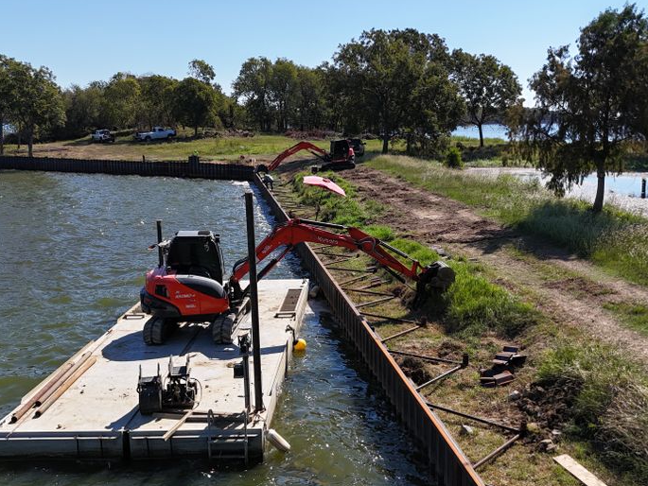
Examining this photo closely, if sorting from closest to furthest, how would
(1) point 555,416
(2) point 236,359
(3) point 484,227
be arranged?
1. (1) point 555,416
2. (2) point 236,359
3. (3) point 484,227

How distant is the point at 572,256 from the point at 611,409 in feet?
38.2

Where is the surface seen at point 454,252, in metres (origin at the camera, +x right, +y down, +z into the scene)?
(4.59, 0.35, 23.02)

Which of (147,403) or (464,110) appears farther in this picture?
(464,110)

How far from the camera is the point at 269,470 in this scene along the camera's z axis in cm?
1165

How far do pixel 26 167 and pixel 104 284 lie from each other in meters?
52.8

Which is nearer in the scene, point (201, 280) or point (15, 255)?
point (201, 280)

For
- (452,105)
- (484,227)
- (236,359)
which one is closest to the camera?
(236,359)

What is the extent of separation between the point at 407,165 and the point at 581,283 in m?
31.9

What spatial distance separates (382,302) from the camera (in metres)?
19.1

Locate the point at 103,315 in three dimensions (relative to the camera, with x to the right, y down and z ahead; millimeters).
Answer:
(-6760, 2222, 20567)

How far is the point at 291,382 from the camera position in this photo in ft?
50.7

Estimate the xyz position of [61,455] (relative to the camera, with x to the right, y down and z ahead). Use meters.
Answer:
(-4.55, 3.68, 11.63)

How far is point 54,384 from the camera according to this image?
43.6 feet

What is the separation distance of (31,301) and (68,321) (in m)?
3.02

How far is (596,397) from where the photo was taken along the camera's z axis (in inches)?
437

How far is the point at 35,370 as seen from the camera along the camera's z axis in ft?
54.5

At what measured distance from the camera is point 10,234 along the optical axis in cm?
3467

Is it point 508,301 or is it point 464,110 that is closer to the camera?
point 508,301

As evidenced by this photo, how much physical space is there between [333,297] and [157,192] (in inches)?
1396

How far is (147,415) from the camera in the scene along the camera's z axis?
39.5ft

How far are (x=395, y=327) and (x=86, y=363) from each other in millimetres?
7423

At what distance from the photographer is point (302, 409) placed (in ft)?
46.0
